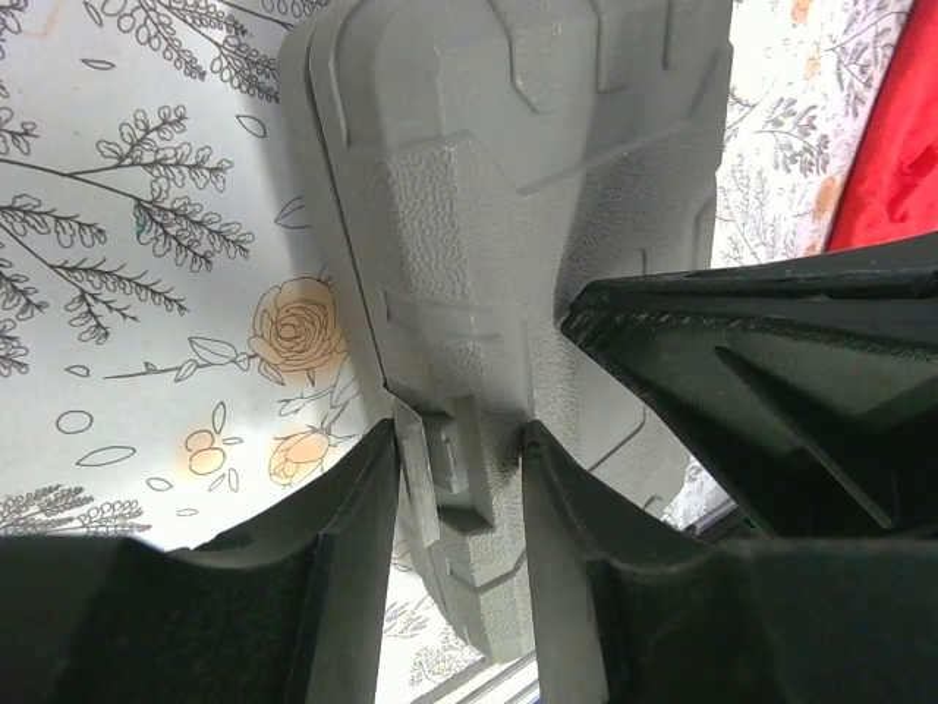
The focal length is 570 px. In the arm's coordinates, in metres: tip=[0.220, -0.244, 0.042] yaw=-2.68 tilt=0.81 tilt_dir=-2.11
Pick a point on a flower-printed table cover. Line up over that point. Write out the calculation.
Flower-printed table cover: pixel (178, 377)
Where the gripper would land: (457, 430)
Gap right in the image ≈ -0.055 m
Gap up in the image ≈ 0.020 m
Image right, in the arm's axes = (cos(yaw), sin(yaw)) = (cos(-2.68), sin(-2.68)) = (-0.895, -0.445)
Image up, in the arm's axes = (-sin(yaw), cos(yaw)) = (0.445, -0.895)
Move = gap right × image right + gap up × image up = -0.055 × (-0.895, -0.445) + 0.020 × (0.445, -0.895) = (0.058, 0.007) m
Target = tip + move = (0.220, -0.244) + (0.058, 0.007) = (0.278, -0.237) m
Length of the move = √(0.058² + 0.007²) = 0.058 m
Lined up to begin with (within 0.02 m)? 0.058 ≥ 0.02, so no
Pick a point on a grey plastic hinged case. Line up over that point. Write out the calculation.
Grey plastic hinged case: pixel (500, 154)
Where the gripper would land: (457, 430)
Gap right in the image ≈ -0.001 m
Gap up in the image ≈ 0.070 m
Image right, in the arm's axes = (cos(yaw), sin(yaw)) = (cos(-2.68), sin(-2.68)) = (-0.895, -0.445)
Image up, in the arm's axes = (-sin(yaw), cos(yaw)) = (0.445, -0.895)
Move = gap right × image right + gap up × image up = -0.001 × (-0.895, -0.445) + 0.070 × (0.445, -0.895) = (0.032, -0.062) m
Target = tip + move = (0.220, -0.244) + (0.032, -0.062) = (0.252, -0.306) m
Length of the move = √(0.032² + (-0.062)²) = 0.070 m
Lined up to begin with (within 0.02 m)? 0.070 ≥ 0.02, so no
